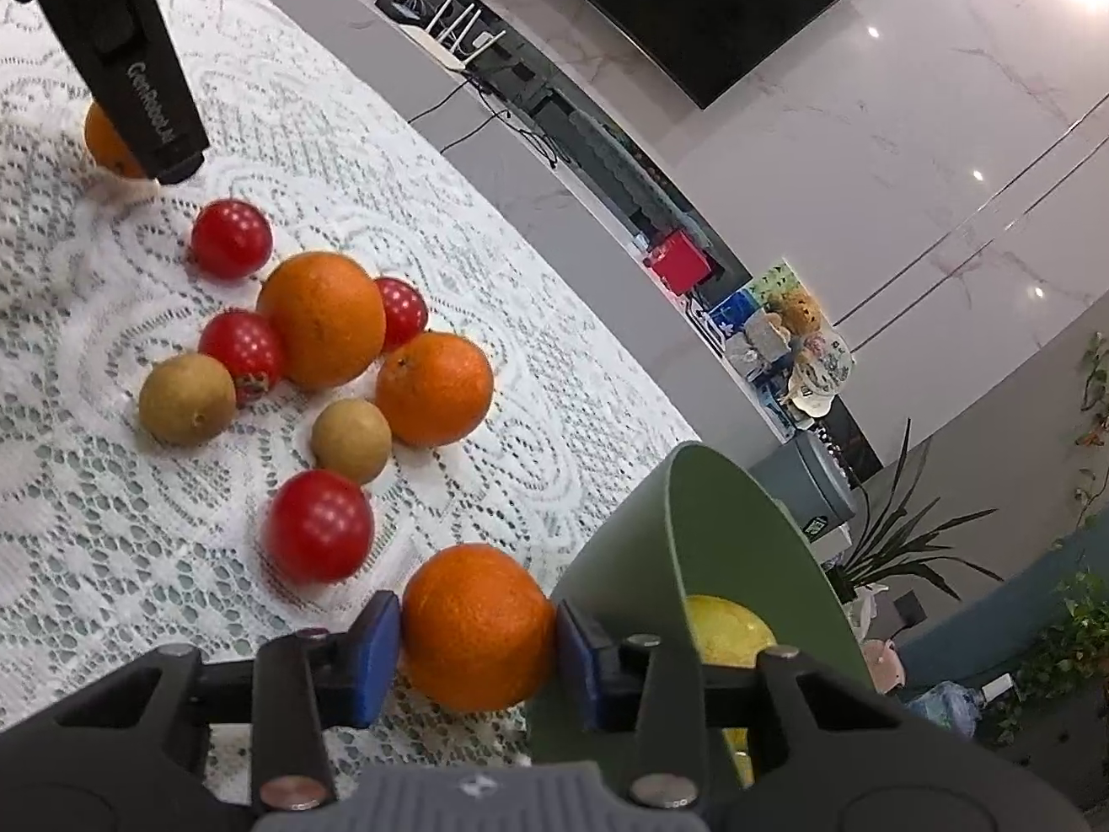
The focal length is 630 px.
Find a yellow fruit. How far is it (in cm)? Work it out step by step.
Pixel: (351, 435)
Opposite edges: (316, 421), (390, 455)
Span in the image = √((390 - 316)² + (455 - 421)²) = 81 px
True span ≈ 2.6 cm
Distance from the camera = focal length × true span / span in the image = 630 × 2.6 / 81 = 20.2 cm
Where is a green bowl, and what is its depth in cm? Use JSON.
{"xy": [698, 526], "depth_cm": 25.5}
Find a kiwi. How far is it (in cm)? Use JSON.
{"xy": [187, 400], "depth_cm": 15.1}
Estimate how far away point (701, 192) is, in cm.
154.1
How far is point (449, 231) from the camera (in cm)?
40.3
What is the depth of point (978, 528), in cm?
164.8
